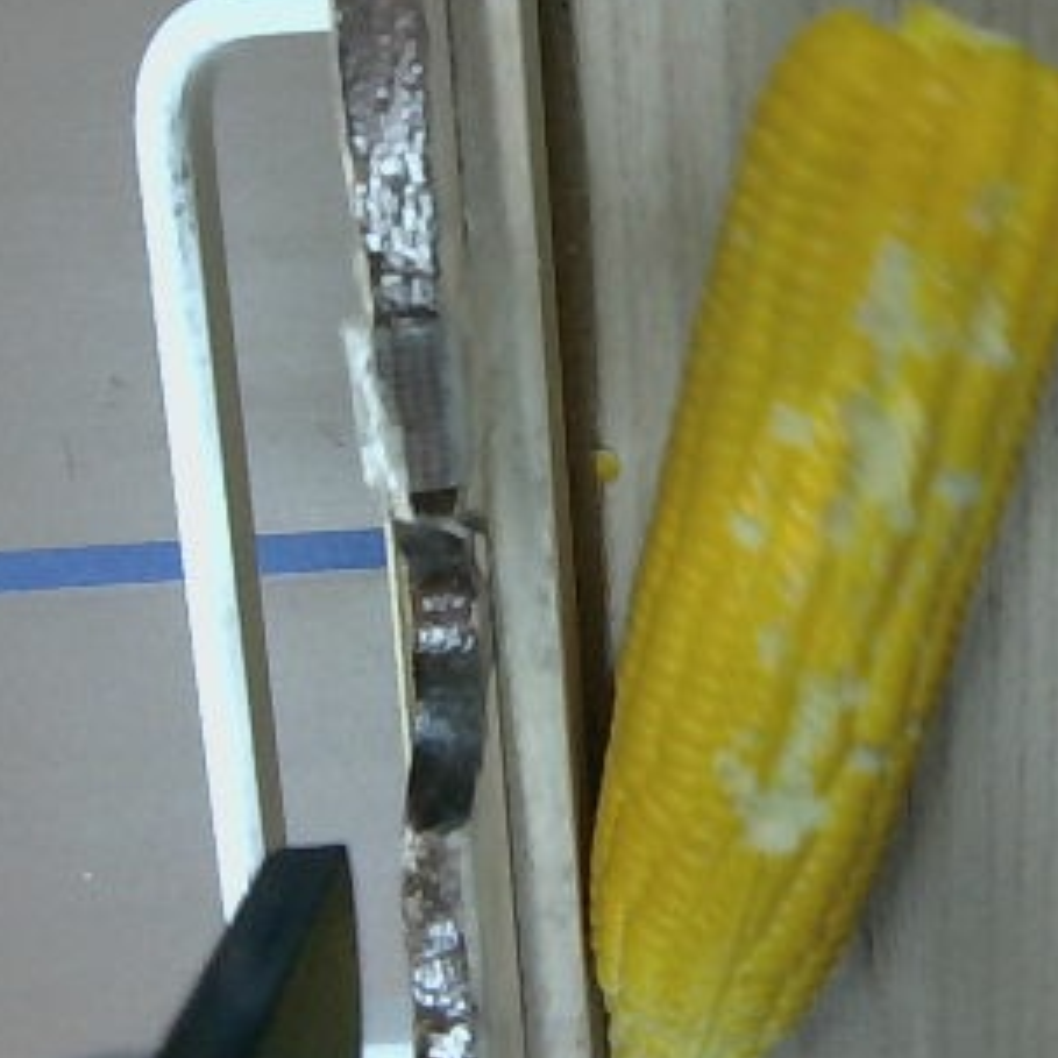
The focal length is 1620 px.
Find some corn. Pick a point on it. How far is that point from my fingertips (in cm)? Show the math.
Where the fingertips would meet: at (836, 873), depth ≈ 16.0 cm
Corn: at (916, 197), depth ≈ 20.7 cm
Ahead = object depth - fingertip depth = 20.7 - 16.0 = 4.7 cm
Right of the fingertips ≈ 1.4 cm
Down from the fingertips ≈ -7.0 cm
Total distance = √(ahead² + right² + down²) = √(4.7² + 1.4² + (-7.0)²) = 8.5 cm
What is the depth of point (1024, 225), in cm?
20.6
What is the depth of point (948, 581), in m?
0.222
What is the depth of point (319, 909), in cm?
13.3
